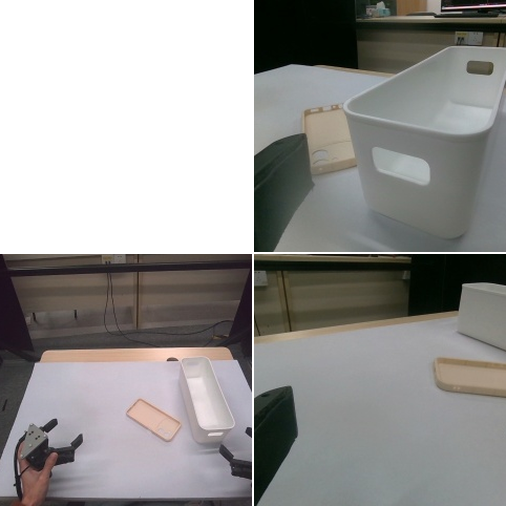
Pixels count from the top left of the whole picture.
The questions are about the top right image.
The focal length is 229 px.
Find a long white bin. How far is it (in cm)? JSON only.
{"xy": [424, 130], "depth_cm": 12.3}
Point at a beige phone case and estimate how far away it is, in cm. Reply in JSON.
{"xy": [325, 139], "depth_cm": 30.3}
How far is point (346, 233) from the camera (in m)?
0.176
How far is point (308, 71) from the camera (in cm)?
62.4
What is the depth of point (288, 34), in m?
1.474
